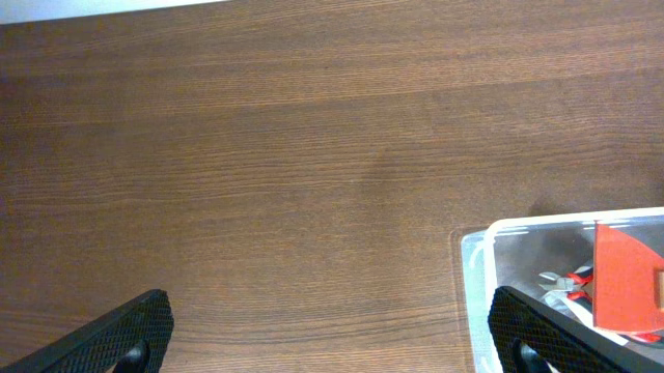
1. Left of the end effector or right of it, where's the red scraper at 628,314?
right
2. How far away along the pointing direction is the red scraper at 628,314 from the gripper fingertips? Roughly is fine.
15 centimeters
